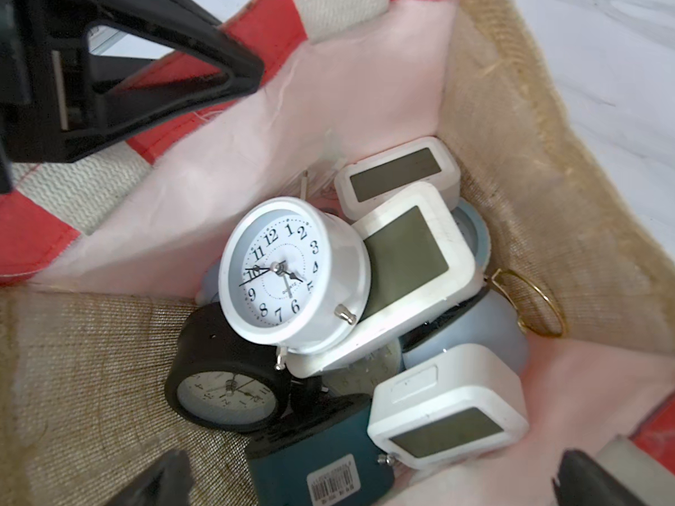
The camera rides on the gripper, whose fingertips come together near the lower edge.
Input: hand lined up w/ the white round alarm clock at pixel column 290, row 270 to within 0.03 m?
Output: No
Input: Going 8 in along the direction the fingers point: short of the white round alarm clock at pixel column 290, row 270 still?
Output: No
